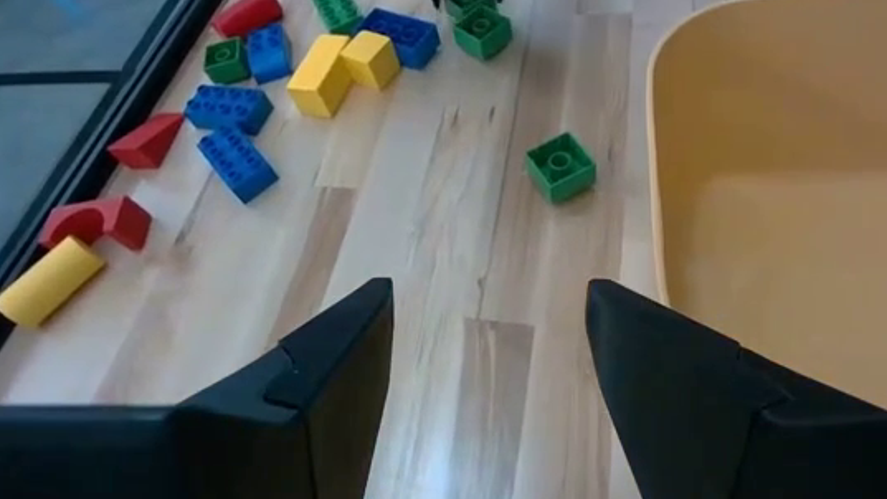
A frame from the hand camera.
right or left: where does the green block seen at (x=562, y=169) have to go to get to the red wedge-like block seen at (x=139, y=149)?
left

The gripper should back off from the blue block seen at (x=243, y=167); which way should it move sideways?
right

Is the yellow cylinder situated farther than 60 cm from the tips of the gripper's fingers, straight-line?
no

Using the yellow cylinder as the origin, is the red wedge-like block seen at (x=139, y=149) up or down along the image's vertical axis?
up

